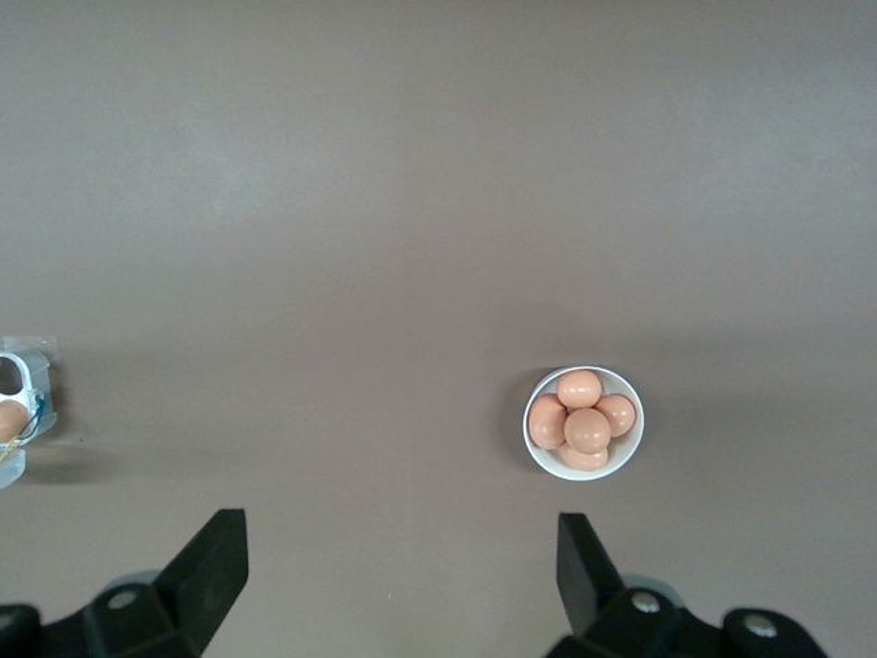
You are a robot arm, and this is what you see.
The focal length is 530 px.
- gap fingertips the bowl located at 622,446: 41.7 cm.
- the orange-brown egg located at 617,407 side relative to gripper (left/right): Right.
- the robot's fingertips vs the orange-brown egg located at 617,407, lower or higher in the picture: Lower.
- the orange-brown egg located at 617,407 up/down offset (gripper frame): 5.7 cm down.
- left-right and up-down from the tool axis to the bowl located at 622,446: 19.5 cm right, 9.7 cm down.
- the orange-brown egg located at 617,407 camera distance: 52.0 cm.
